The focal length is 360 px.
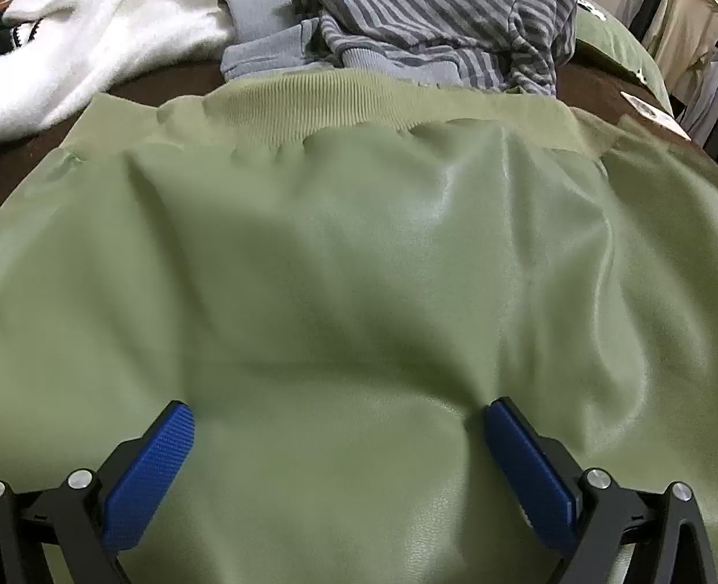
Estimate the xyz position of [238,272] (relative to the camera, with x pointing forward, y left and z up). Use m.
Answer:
(0.108, 0.038, 0.006)

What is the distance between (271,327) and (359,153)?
0.072 m

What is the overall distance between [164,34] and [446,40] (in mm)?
287

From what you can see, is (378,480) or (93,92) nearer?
(378,480)

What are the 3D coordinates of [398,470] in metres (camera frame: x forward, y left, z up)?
(0.095, -0.012, -0.052)

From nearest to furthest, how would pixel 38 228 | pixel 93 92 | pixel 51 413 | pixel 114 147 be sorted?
pixel 51 413, pixel 38 228, pixel 114 147, pixel 93 92

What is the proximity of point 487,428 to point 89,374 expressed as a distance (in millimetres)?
137

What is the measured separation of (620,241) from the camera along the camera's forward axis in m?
0.144

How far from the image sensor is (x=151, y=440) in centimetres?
7.7

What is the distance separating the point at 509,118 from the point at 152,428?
23.7cm

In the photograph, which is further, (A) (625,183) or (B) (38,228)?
(A) (625,183)

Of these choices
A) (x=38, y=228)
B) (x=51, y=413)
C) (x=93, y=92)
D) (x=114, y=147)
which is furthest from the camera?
(x=93, y=92)

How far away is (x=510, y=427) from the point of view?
0.094m

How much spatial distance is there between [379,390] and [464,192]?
78 millimetres

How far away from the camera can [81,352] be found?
0.322 ft

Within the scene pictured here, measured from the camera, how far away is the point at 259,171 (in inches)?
4.92

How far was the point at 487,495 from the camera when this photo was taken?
0.092 metres

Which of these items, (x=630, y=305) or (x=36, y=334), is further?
(x=630, y=305)

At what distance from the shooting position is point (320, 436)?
0.100 metres

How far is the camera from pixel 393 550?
0.082 m

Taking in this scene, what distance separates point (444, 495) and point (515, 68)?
0.368m

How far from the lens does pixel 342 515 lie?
0.285ft

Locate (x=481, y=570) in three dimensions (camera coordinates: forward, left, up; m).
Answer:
(0.079, -0.039, -0.084)
